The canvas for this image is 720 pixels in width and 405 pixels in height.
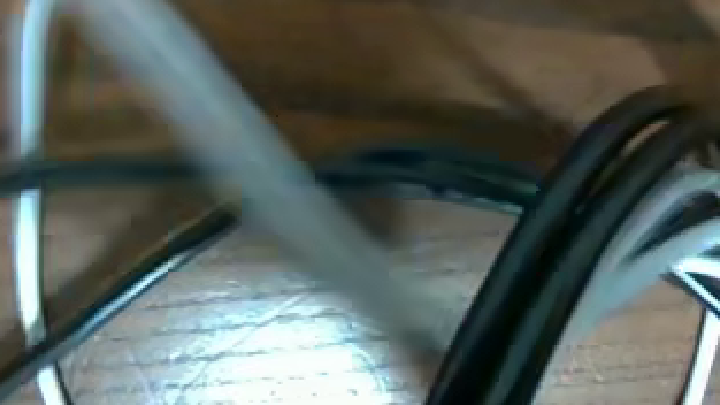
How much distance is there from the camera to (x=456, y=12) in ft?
0.380

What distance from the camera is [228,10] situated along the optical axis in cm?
11.4

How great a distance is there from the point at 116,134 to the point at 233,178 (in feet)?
0.062

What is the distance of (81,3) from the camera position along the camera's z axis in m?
0.112

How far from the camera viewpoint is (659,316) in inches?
5.06

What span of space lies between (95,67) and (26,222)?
0.027 meters

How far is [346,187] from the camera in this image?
121 mm

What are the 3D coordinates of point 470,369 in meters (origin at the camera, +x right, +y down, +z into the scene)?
(0.011, 0.017, 0.074)

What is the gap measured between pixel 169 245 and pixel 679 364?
92 mm

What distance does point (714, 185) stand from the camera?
112 millimetres

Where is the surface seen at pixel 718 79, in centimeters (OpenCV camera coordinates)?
(5.9, -2.0, 12.1)

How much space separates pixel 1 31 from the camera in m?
0.113

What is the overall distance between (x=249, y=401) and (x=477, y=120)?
6.1 centimetres

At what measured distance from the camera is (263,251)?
0.402ft
